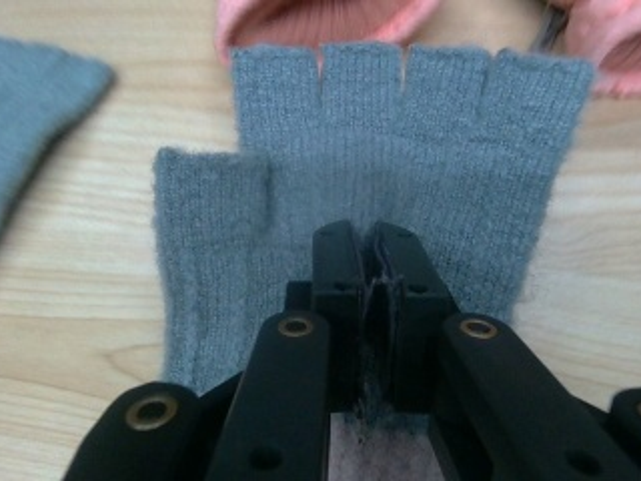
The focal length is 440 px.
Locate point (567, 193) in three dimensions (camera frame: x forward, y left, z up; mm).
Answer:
(153, -87, 17)

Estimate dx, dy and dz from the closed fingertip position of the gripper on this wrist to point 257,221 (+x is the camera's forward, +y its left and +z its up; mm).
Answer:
(-2, 24, 11)

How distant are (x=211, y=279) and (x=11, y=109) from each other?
5.11 inches

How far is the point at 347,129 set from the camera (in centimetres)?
11.5

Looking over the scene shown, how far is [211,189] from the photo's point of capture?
10.4 cm

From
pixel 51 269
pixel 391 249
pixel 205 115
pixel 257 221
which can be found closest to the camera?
pixel 391 249

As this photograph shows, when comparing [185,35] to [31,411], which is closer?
[31,411]

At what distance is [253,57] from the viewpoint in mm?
108

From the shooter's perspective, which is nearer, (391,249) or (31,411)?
(391,249)

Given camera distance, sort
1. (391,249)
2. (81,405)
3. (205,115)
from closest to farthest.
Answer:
(391,249), (81,405), (205,115)

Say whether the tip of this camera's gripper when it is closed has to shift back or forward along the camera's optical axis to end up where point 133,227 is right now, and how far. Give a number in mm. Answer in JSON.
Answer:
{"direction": "forward", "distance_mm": 47}

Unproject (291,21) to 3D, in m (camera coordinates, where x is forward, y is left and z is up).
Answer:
(0.159, 0.011, 0.080)

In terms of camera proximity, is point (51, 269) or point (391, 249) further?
point (51, 269)

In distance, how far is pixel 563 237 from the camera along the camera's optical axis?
0.147 metres

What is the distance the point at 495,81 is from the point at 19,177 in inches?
6.56

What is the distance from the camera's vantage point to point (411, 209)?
0.114 m

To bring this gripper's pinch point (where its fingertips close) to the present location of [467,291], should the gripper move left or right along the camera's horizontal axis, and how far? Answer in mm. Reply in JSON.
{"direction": "right", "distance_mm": 30}

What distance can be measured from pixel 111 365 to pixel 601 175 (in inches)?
7.10

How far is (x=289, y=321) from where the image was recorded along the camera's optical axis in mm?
72

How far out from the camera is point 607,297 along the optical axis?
13.7cm

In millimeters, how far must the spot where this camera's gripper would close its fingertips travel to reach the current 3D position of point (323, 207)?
17

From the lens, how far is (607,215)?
0.149 m

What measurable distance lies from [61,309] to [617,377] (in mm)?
179

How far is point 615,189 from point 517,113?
0.240 feet

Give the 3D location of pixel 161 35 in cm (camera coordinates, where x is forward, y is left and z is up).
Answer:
(20.1, 7.4, 9.5)

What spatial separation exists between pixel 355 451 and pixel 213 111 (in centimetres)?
14.2

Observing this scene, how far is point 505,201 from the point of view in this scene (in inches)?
4.31
